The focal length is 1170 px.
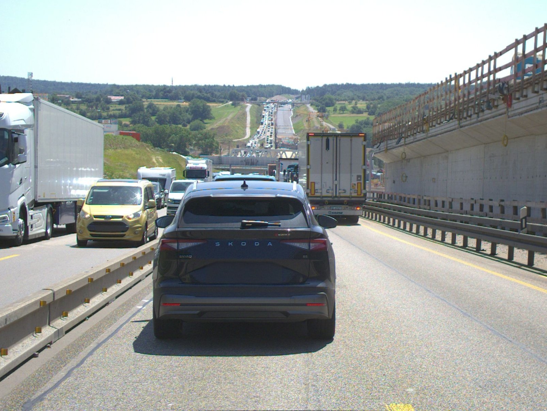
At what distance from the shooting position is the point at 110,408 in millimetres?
8133

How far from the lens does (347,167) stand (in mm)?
50796

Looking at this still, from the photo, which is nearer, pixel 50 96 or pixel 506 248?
pixel 506 248

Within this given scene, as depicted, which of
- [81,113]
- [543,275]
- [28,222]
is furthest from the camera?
[81,113]

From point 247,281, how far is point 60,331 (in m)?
2.17

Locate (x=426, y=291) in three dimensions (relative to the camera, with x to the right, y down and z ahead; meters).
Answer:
(2.29, 1.29, 17.61)

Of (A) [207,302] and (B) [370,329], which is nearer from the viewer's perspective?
(A) [207,302]

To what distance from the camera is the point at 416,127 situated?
6670 centimetres

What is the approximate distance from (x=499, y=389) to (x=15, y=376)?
152 inches

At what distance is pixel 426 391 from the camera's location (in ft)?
29.0

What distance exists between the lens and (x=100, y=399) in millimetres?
8454

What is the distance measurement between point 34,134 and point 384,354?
825 inches

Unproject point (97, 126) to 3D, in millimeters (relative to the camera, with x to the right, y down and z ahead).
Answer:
(-6193, -2774, 41275)

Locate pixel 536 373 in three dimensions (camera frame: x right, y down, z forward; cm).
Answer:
(223, 141, 993)

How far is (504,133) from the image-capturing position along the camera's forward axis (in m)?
45.7

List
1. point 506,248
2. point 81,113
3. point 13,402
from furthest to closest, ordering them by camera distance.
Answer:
point 81,113 → point 506,248 → point 13,402

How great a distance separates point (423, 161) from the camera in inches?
2907

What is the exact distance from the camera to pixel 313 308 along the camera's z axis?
1065cm

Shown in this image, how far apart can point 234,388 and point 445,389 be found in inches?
63.7

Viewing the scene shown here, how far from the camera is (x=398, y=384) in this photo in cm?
918

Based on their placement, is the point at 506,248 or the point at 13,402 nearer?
the point at 13,402

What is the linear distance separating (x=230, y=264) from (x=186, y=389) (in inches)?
81.6

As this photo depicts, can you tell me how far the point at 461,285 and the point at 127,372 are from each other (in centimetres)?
1025
